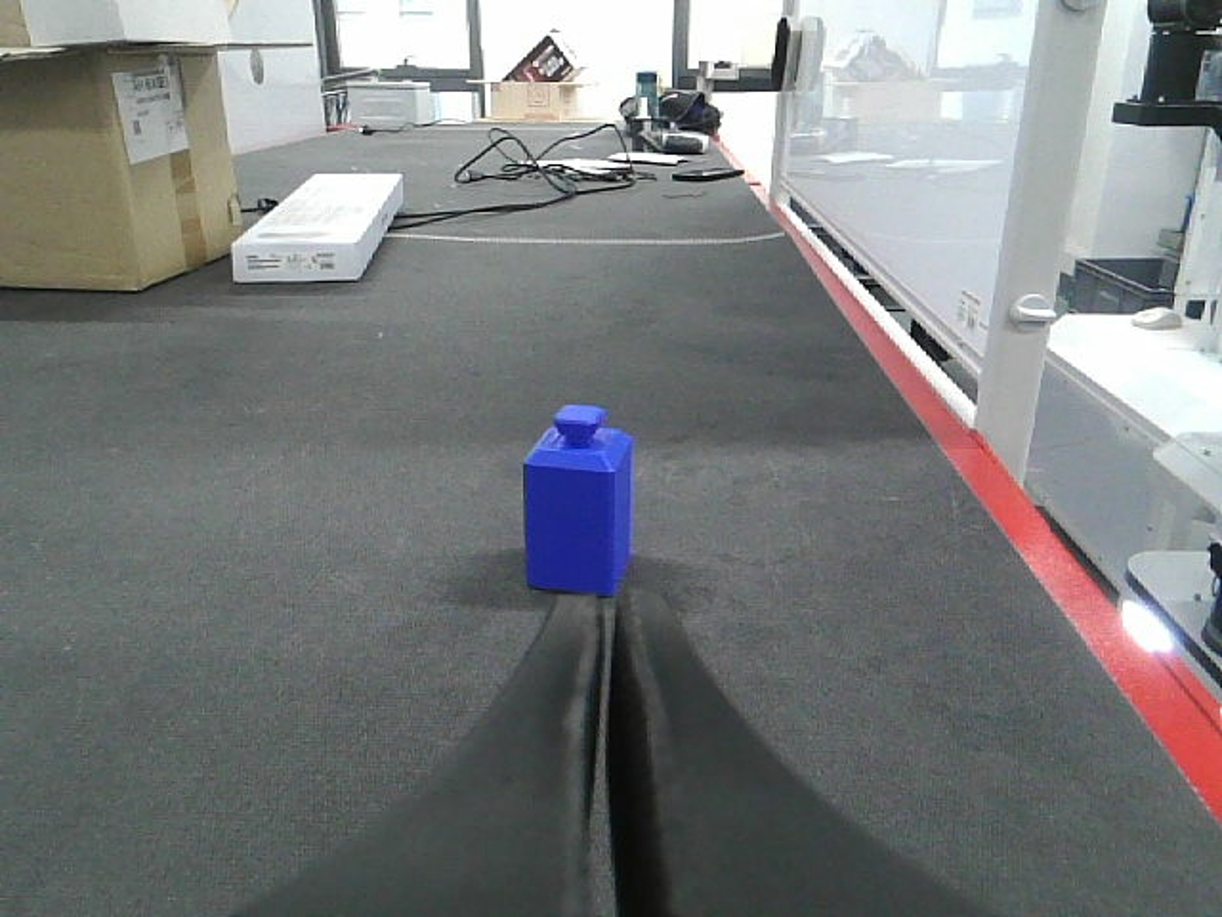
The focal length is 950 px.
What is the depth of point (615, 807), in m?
0.10
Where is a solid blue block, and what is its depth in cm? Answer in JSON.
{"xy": [579, 469], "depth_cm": 44.4}
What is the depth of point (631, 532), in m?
0.49
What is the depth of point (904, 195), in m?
0.93
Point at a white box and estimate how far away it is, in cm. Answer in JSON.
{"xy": [325, 234], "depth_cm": 111.0}
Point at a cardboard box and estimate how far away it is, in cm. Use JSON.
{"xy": [117, 176], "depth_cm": 98.5}
